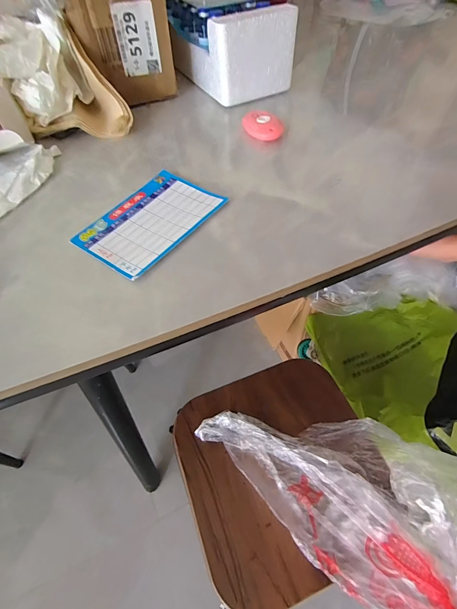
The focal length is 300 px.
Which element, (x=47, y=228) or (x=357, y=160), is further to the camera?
(x=357, y=160)

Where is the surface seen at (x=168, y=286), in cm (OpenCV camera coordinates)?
(-3.9, -1.1, 19.3)

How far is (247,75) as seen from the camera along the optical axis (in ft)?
1.03

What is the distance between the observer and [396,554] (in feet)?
1.00

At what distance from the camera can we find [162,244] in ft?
0.70

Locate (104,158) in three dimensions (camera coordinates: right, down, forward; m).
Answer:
(-0.121, -0.142, 0.290)

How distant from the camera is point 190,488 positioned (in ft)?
1.33

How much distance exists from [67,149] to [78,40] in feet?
0.33

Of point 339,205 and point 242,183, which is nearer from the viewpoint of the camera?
point 339,205

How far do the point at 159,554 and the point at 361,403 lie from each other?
24.51 inches

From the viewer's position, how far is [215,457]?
1.393 ft

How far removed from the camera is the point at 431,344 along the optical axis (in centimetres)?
56.9

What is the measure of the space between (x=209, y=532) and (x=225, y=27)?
1.819ft

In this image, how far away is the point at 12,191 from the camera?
25.8 cm

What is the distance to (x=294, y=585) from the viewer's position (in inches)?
13.59

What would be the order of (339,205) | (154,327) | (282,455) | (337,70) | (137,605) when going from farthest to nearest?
(337,70)
(137,605)
(282,455)
(339,205)
(154,327)

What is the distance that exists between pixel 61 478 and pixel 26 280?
2.890 ft

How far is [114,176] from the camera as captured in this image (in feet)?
0.90

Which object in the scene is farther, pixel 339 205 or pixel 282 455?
pixel 282 455

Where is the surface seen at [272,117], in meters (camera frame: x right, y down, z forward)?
(0.044, -0.185, 0.295)

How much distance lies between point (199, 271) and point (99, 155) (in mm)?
191

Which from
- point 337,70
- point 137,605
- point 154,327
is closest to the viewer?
point 154,327

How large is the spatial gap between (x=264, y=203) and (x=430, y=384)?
19.33 inches
